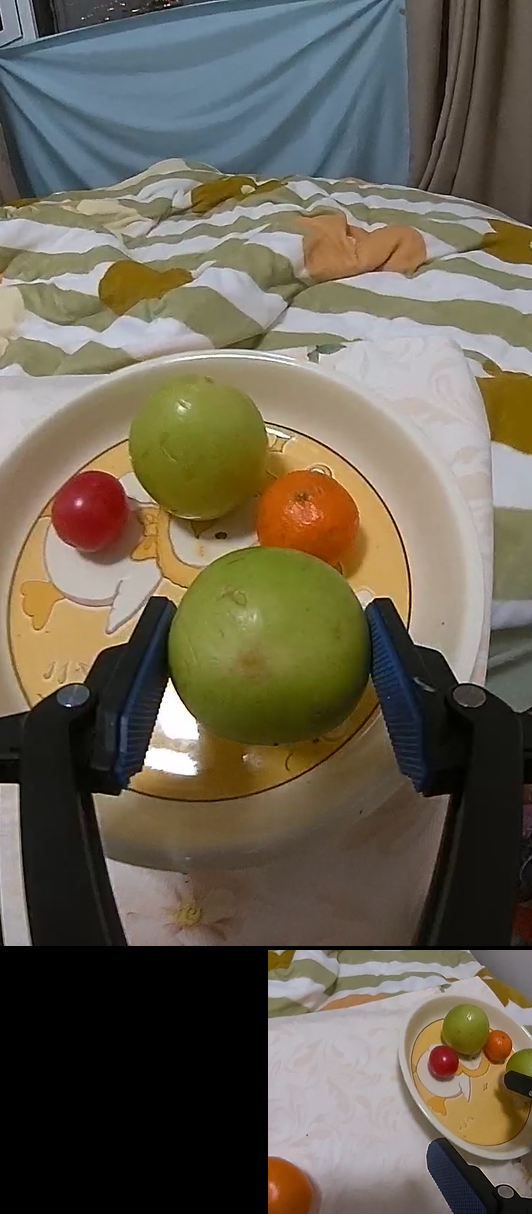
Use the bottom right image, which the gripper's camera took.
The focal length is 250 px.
How far does the pale cloth at (x=345, y=1078) lie from the point of view of this shot?

0.238 m

whats closer to the camera the surface at (x=349, y=989) or the surface at (x=355, y=1077)

the surface at (x=355, y=1077)

Calculate the distance from the surface at (x=420, y=1007) to the pale cloth at (x=345, y=1078).

0.112 m

Length of the straight line joining the surface at (x=297, y=1028) and the surface at (x=348, y=1020)?

0.058 m

Tell me the distance between the surface at (x=279, y=969) and the surface at (x=355, y=1077).

0.403 m

distance camera the surface at (x=279, y=969)

0.470 m

So how far is the surface at (x=374, y=1037) from the surface at (x=349, y=989)?

0.346 m

Depth estimate for the surface at (x=297, y=1028), please.

0.253 m

